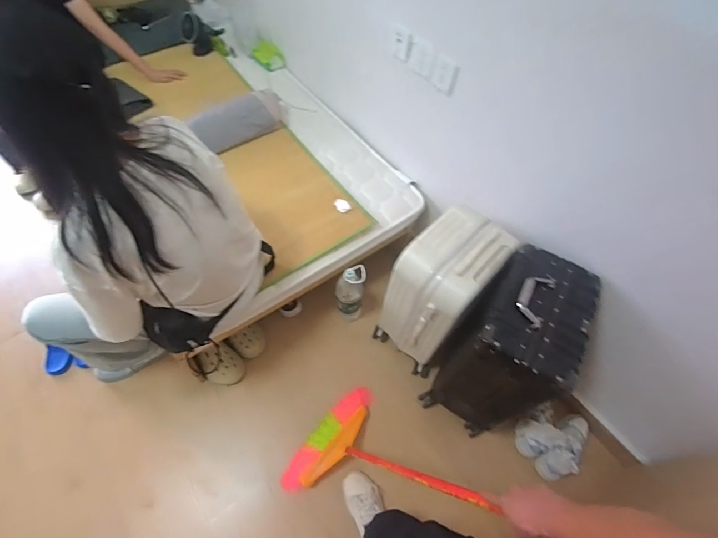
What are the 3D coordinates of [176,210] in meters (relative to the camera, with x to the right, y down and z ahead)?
(-0.388, -0.125, 0.764)

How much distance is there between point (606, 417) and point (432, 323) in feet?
2.81

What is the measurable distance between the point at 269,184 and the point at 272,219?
15.4 cm

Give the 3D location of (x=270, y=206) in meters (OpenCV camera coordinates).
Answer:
(-0.364, -0.256, 1.466)

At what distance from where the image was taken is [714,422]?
3.125 ft

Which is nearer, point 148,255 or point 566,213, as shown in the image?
point 148,255

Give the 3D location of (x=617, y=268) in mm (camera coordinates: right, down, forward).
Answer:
(707, -1, 975)

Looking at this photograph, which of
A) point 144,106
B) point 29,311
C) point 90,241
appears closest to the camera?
point 90,241

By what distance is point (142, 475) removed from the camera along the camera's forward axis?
1.28m

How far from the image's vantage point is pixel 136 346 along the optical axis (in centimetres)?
136.2

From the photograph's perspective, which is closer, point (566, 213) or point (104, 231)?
point (104, 231)

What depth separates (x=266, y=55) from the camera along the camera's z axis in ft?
7.07

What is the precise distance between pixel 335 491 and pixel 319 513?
0.283 ft

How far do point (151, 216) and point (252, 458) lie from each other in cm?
106.1

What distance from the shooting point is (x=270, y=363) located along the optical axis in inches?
61.31

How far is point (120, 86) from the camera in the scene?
186.6 centimetres

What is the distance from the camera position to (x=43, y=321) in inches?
41.56

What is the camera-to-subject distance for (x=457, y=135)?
132.1cm

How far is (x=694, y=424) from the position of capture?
1.03 meters

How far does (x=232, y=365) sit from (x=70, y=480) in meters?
0.66

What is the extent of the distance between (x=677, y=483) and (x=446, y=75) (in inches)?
67.89

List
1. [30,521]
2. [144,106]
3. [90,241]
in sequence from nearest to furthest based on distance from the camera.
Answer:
[90,241], [30,521], [144,106]

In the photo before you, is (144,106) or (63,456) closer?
(63,456)
